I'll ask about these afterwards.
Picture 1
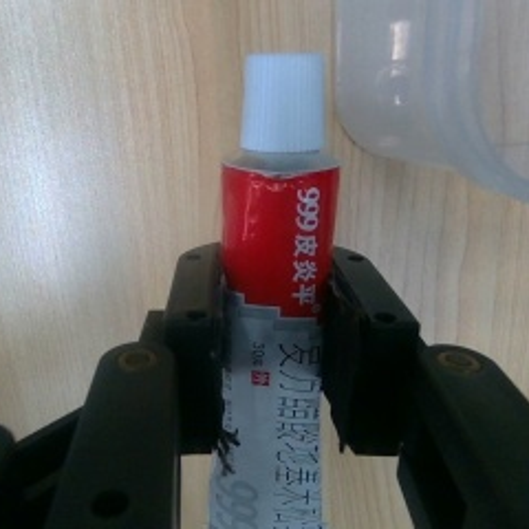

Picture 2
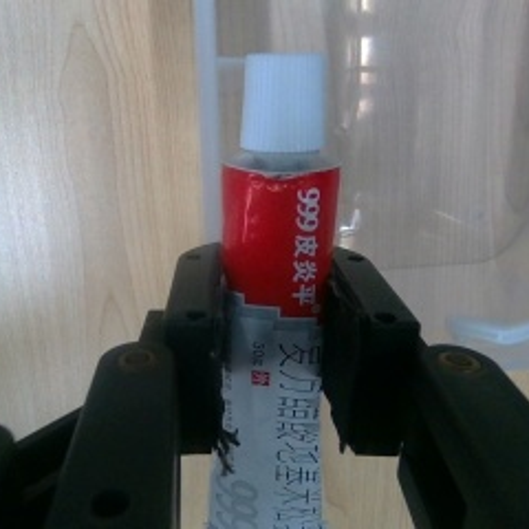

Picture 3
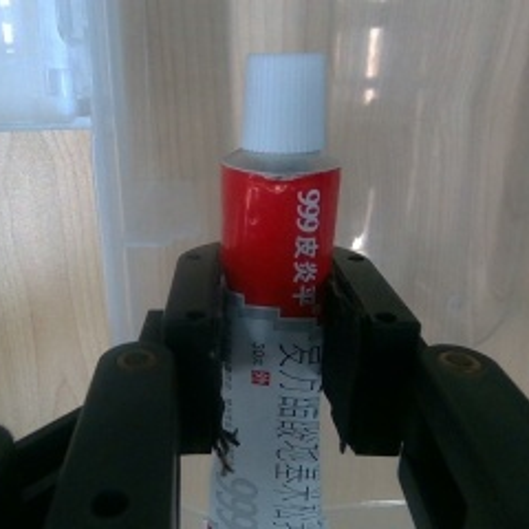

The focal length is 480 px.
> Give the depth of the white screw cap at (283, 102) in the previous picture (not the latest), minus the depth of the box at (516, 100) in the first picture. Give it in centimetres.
-13.1
